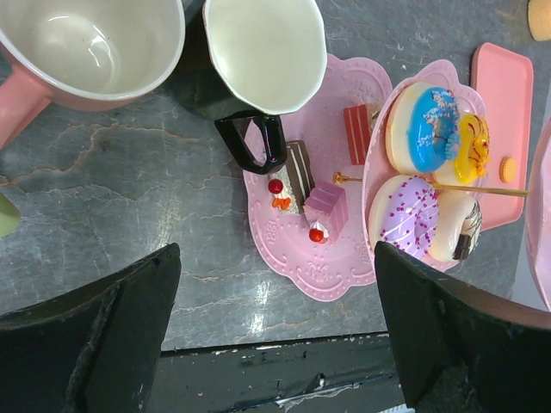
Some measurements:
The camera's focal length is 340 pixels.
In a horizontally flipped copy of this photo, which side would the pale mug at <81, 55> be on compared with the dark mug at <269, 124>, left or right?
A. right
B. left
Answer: A
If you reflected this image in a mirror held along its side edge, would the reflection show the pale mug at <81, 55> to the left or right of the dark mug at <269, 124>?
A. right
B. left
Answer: A
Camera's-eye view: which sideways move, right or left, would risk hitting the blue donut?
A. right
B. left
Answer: A
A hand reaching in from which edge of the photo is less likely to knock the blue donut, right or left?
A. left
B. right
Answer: A
